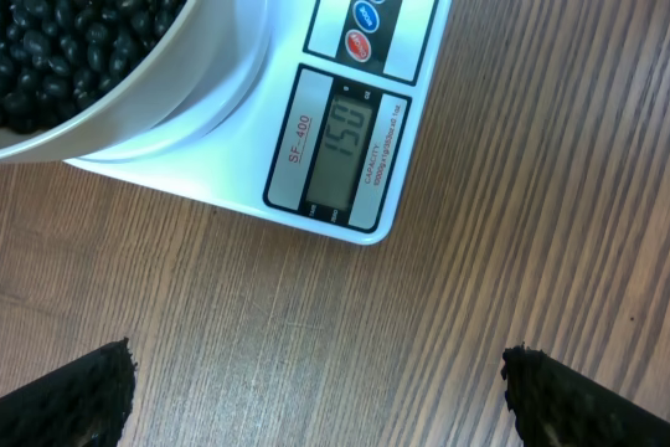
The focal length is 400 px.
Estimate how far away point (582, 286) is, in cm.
20.4
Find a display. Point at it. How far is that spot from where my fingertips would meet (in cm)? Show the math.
Where the fingertips would meet: at (326, 367), depth ≈ 9.5 cm
Display: at (341, 150), depth ≈ 18.8 cm
Forward = object depth - fingertip depth = 18.8 - 9.5 = 9.3 cm
Right of the fingertips ≈ 0.6 cm
Down from the fingertips ≈ -6.8 cm
Total distance = √(forward² + right² + down²) = √(9.3² + 0.6² + (-6.8)²) = 11.5 cm
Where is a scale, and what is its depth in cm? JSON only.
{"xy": [283, 144], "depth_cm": 18.6}
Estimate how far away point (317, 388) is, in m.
0.206
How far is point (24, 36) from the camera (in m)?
0.152
